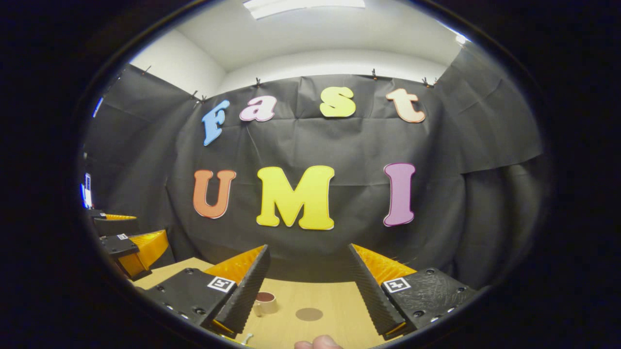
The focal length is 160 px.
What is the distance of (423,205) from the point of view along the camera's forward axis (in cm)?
61.8

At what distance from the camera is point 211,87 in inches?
66.90

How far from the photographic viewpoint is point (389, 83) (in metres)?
0.967

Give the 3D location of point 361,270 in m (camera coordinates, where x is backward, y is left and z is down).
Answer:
(-0.100, -0.040, 0.083)

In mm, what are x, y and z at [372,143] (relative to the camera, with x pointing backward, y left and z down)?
(-783, -331, -214)

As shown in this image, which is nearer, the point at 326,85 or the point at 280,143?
the point at 280,143

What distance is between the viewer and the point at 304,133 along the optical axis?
2.726 feet

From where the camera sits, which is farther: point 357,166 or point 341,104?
point 341,104

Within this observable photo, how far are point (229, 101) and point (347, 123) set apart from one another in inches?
37.31

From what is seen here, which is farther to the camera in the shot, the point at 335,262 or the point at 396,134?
the point at 396,134

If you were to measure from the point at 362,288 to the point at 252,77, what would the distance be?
106.98 inches

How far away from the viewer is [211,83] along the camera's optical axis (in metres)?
1.647

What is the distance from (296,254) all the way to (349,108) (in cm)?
100.4

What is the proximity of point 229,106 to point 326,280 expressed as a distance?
4.720 feet

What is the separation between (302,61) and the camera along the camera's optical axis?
1.784 meters

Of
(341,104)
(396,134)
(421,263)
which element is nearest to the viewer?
(421,263)

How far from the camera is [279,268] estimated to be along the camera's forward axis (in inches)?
24.30

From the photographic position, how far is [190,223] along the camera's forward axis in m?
0.705

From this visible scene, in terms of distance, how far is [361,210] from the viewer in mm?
646

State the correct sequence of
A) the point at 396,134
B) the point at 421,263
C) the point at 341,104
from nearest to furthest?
the point at 421,263 → the point at 396,134 → the point at 341,104

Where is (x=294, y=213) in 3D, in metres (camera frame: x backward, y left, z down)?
(-0.679, 0.076, 0.178)

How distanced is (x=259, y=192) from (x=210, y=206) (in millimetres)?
321

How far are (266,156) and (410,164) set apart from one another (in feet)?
2.479
